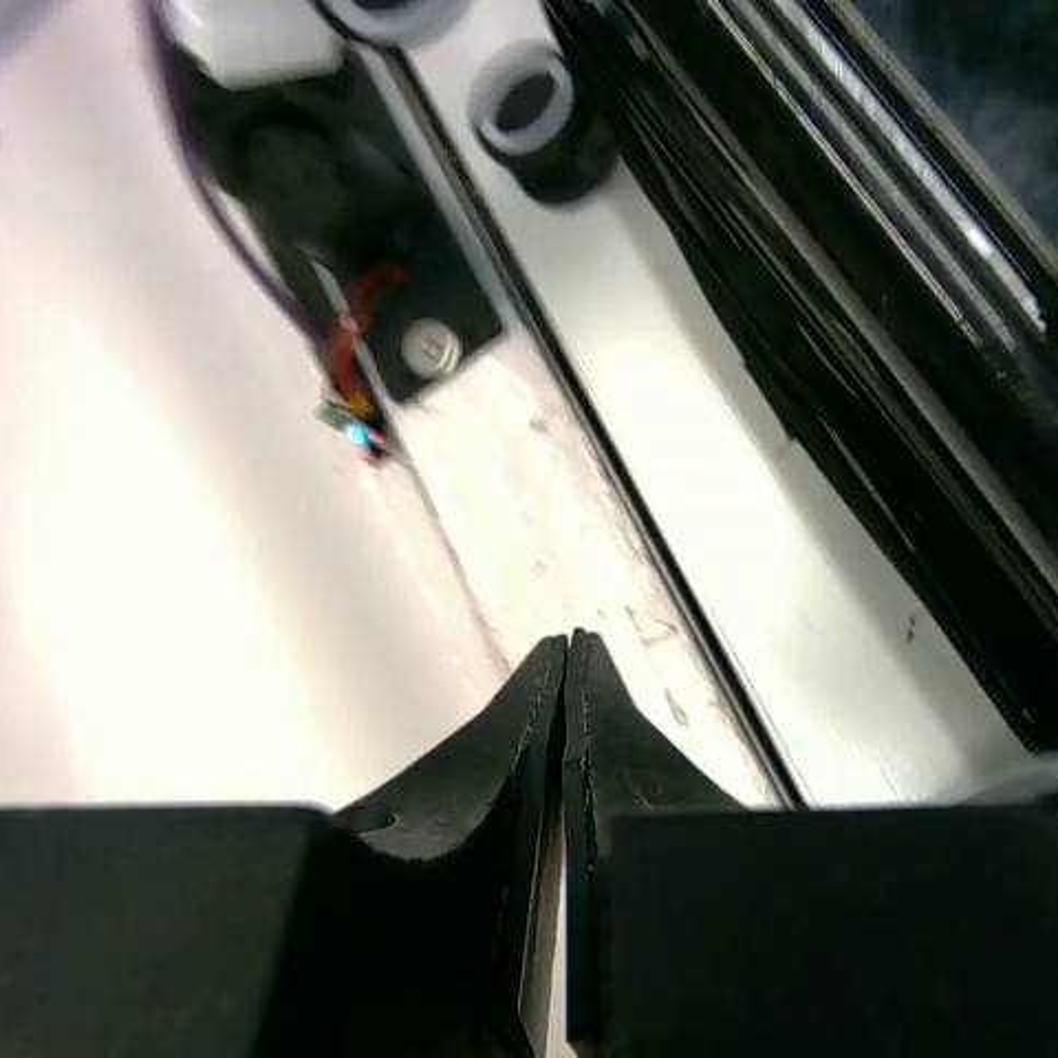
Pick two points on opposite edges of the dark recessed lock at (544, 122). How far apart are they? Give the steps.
Physical size ≈ 5.0 cm
Edge pixels: (492, 155), (582, 99)
Apparent size = √((582 - 492)² + (155 - 99)²) = 106 px
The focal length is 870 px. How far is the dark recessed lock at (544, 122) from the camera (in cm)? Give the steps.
Distance from the camera = focal length · physical size / apparent size = 870 · 5.0 / 106 = 41.0 cm
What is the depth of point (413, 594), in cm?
43.5
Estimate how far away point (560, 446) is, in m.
0.407
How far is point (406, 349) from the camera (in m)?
0.441
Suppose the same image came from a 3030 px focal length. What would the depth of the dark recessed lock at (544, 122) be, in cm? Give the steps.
Distance from the camera = focal length · physical size / apparent size = 3030 · 5.0 / 106 = 142.9 cm
